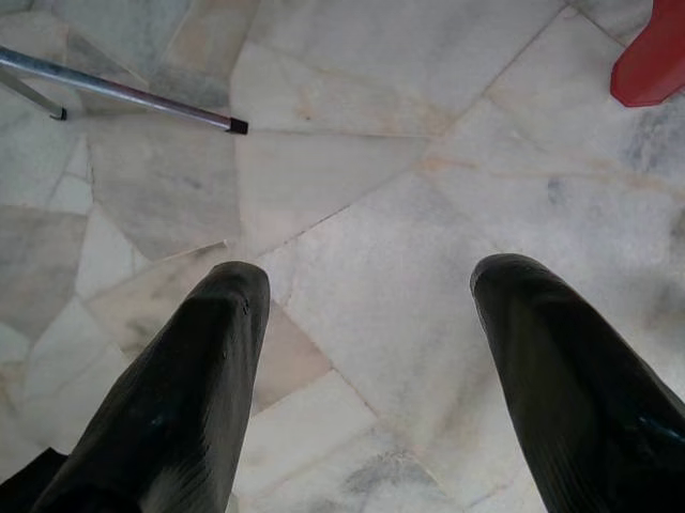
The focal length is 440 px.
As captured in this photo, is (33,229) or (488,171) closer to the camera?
(488,171)

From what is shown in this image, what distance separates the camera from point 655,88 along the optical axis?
0.559 meters

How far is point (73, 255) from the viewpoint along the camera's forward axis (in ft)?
2.868

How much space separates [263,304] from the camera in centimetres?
9.6

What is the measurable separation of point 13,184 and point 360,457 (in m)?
0.887

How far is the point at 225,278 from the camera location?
0.086 meters

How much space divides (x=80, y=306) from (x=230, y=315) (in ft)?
3.145

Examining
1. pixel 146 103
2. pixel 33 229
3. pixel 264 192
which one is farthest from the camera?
pixel 33 229

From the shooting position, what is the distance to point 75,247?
34.35 inches

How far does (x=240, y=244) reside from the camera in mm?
773

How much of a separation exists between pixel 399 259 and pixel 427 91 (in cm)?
26.8

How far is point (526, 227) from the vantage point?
656 mm

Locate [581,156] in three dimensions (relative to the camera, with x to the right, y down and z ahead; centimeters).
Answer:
(33.9, -14.7, 63.5)

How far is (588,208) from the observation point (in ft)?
2.087

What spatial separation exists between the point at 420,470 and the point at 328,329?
270 mm

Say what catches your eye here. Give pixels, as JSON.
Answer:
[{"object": "stool", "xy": [653, 64]}]

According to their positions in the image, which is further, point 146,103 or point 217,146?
point 217,146

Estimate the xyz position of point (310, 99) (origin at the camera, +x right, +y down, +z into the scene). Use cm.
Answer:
(-6.3, -26.5, 73.4)
